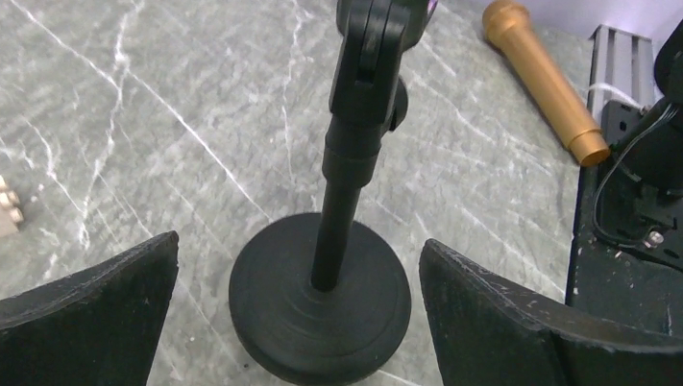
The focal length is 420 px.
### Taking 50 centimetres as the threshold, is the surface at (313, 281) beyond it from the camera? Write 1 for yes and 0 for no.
0

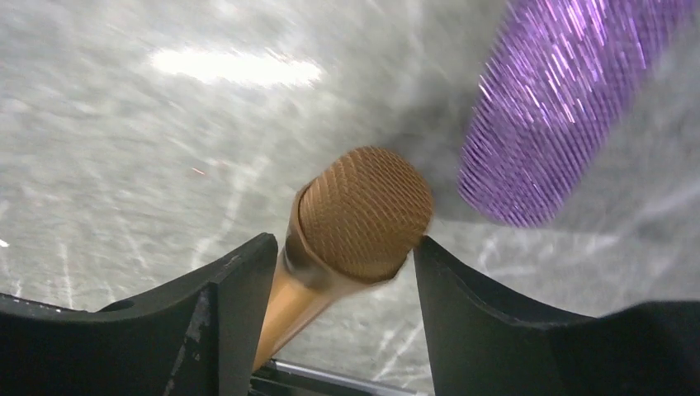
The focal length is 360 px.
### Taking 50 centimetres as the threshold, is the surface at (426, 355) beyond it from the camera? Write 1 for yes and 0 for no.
0

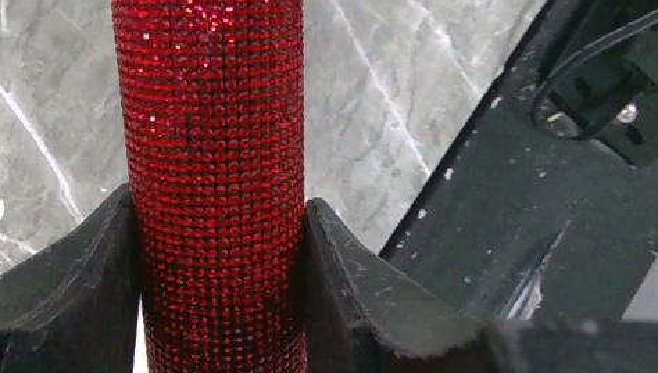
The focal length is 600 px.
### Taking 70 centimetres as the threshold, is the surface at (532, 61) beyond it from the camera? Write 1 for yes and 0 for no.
0

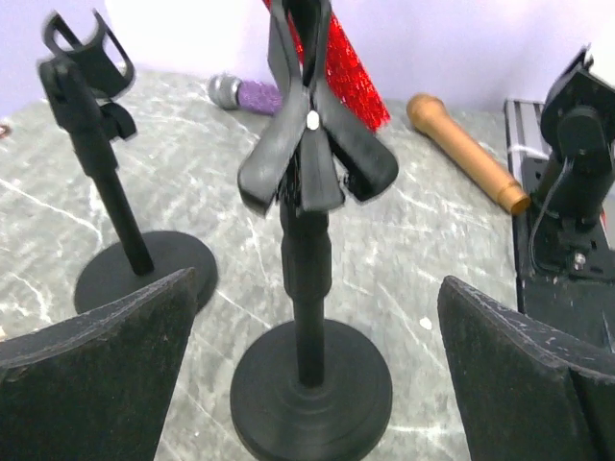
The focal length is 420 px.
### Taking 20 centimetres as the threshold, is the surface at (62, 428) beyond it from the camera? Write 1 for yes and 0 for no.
0

